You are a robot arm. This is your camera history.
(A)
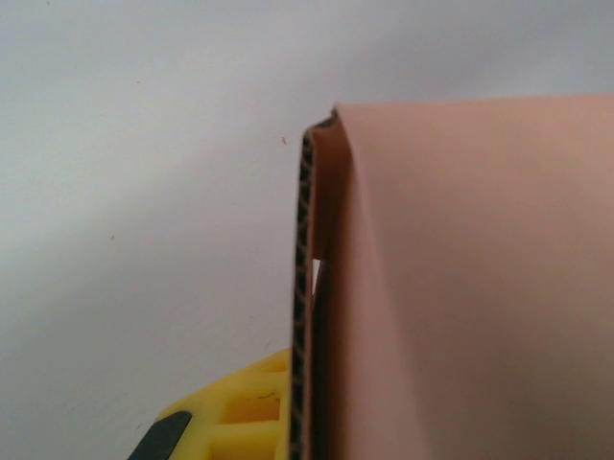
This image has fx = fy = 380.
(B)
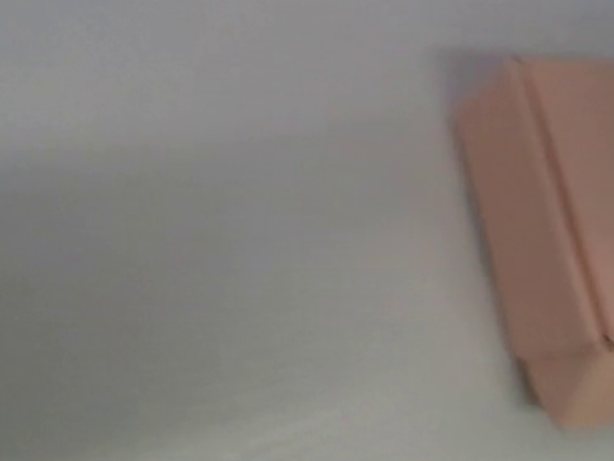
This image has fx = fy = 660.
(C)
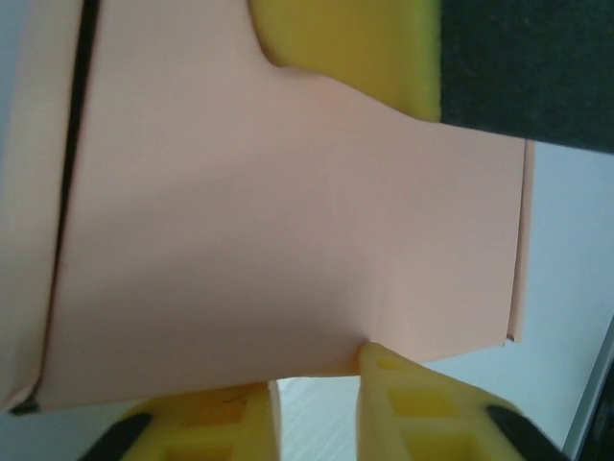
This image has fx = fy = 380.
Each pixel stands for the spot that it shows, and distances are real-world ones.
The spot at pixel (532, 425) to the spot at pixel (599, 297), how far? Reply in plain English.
Just about 42.9 cm.
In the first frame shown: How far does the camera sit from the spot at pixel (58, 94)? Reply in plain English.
Roughly 21.4 cm.
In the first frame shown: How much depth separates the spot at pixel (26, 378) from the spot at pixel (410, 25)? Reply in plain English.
That's about 15.3 cm.
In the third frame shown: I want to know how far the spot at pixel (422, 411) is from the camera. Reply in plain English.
Around 7.1 cm.
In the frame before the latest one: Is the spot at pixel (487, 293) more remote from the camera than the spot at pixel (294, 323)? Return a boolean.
True
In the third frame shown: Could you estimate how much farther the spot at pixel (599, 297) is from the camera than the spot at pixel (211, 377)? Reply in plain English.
31.8 cm farther.
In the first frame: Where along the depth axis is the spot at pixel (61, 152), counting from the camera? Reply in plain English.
Maybe 18.7 cm.
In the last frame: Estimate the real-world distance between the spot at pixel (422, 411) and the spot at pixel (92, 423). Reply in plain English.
They're about 7.2 cm apart.
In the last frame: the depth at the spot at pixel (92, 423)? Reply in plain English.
8.4 cm from the camera.
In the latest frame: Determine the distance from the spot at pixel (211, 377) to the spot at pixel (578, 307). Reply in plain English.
I get 38.5 cm.
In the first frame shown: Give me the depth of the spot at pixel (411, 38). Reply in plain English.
The camera is 26.8 cm from the spot at pixel (411, 38).
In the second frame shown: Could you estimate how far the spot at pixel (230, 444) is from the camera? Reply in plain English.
The spot at pixel (230, 444) sits about 20.0 cm away.
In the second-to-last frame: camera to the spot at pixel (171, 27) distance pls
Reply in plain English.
Roughly 23.6 cm from the viewpoint.
